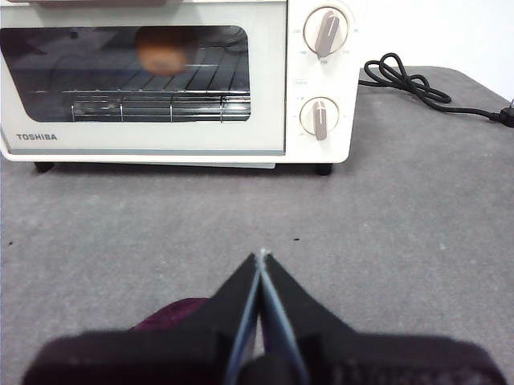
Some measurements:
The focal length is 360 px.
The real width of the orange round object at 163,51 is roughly 5 cm.
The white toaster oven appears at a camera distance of 33 cm.
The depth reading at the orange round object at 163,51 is 32 cm.
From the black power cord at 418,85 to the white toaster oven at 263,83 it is 39 cm.
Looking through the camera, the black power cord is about 60 cm away.
